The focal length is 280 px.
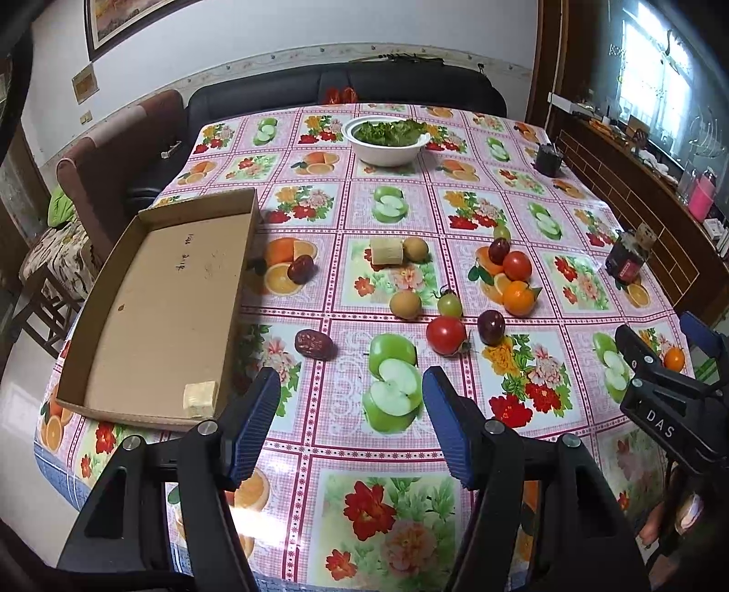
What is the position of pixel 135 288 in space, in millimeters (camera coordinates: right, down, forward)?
(-270, -12, 276)

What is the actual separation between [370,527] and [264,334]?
18.3 centimetres

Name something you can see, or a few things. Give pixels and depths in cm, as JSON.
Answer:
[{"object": "green tomato", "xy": [450, 304], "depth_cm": 23.8}, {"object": "wrinkled red date", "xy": [313, 344], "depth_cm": 21.9}, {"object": "tablecloth", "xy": [346, 456], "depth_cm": 17.6}, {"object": "red tomato", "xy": [445, 335], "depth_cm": 21.1}, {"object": "brown round fruit", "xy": [416, 248], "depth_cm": 28.2}, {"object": "dark plum-like fruit", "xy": [491, 327], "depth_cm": 21.8}]

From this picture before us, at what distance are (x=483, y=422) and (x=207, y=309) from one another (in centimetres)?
26.1

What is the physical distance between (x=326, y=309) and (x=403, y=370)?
0.090m

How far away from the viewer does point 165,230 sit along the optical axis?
0.347 meters

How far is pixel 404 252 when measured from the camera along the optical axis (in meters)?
0.289

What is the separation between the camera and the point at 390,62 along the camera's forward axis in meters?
1.149

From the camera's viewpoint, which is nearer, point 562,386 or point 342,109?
point 562,386

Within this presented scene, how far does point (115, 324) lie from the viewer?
9.57 inches

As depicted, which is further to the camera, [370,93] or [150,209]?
[370,93]

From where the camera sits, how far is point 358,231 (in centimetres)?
33.0

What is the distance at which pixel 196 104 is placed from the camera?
3.826ft

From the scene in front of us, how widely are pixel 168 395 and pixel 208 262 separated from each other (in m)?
0.163

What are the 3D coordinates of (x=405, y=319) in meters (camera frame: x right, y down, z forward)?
(0.050, 0.019, 0.250)

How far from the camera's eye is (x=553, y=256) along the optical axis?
29.5cm

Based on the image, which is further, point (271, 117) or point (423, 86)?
point (423, 86)

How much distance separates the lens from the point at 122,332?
23.7 cm
